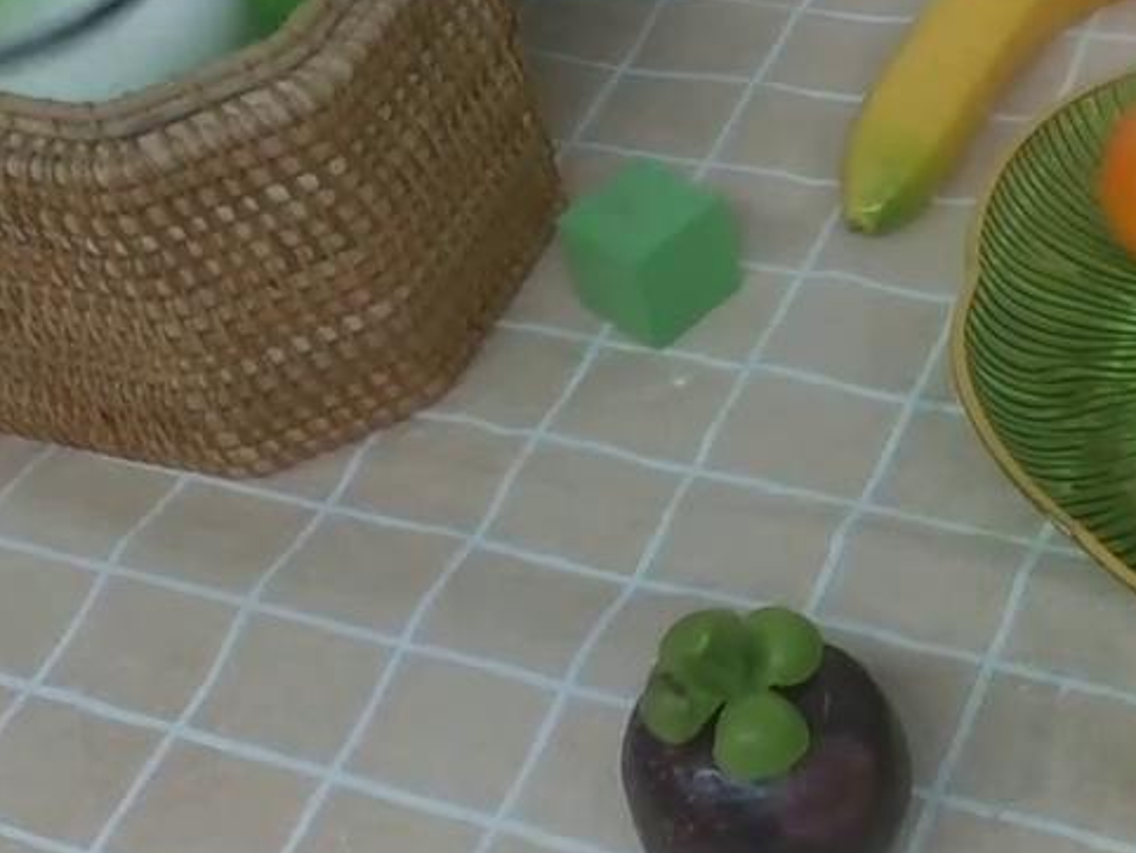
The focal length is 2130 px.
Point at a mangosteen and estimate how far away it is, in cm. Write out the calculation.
Position in the image: (764, 743)
Endpoints: (633, 709), (901, 820)
Size in the image = √((901 − 633)² + (820 − 709)²) = 290 px
True size ≈ 6.2 cm
Depth = focal length × true size ÷ size in the image = 2130 × 6.2 ÷ 290 = 45.5 cm
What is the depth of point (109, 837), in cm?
53.2
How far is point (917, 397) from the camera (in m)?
0.578
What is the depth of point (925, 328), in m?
0.596
